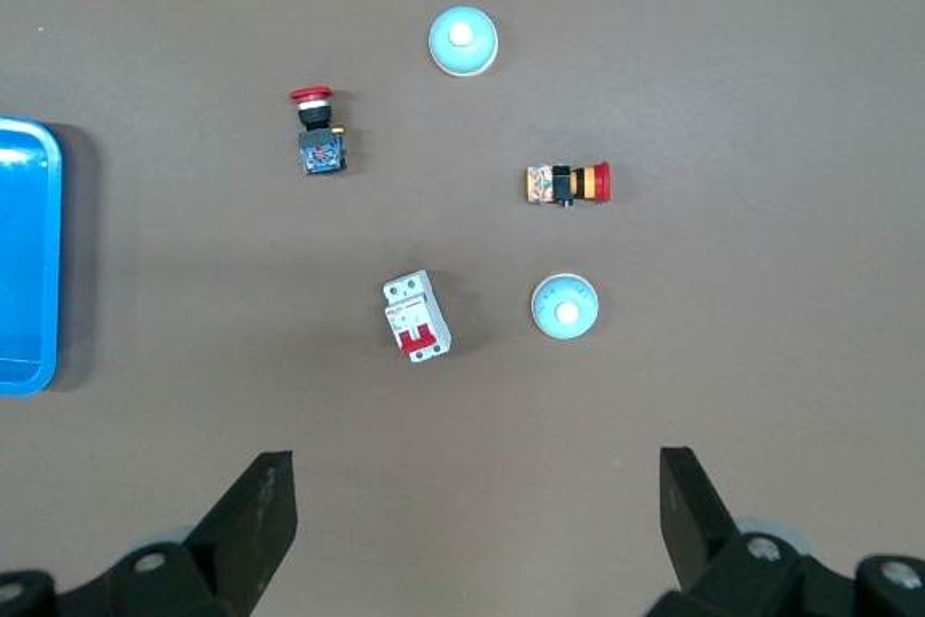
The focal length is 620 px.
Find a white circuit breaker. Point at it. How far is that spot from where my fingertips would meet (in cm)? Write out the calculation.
Where the fingertips would meet: pixel (476, 460), depth ~ 16.4 cm
White circuit breaker: pixel (419, 328), depth ~ 54.6 cm
Ahead = object depth - fingertip depth = 54.6 - 16.4 = 38.2 cm
Right of the fingertips ~ -7.5 cm
Down from the fingertips ~ 2.3 cm
Distance = sqrt(ahead**2 + right**2 + down**2) = sqrt(38.2**2 + (-7.5)**2 + 2.3**2) = 39.0 cm
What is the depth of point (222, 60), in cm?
59.0
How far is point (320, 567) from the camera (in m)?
0.64
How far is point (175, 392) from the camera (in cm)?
61.9
